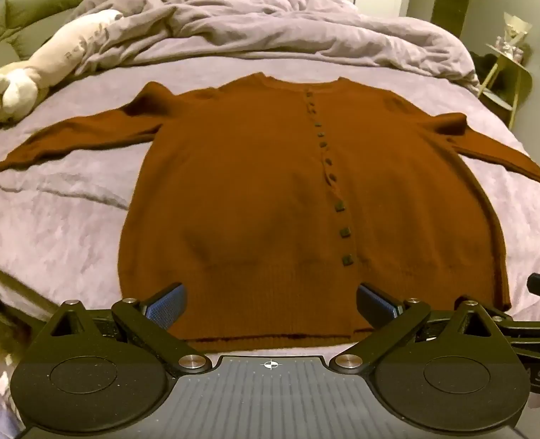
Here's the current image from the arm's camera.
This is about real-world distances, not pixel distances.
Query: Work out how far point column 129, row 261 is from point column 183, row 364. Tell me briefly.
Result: 0.207 meters or so.
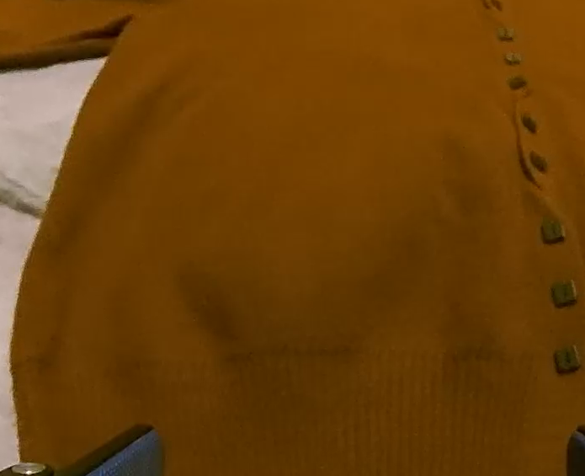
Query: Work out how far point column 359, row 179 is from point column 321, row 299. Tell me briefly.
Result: 0.061 meters or so.
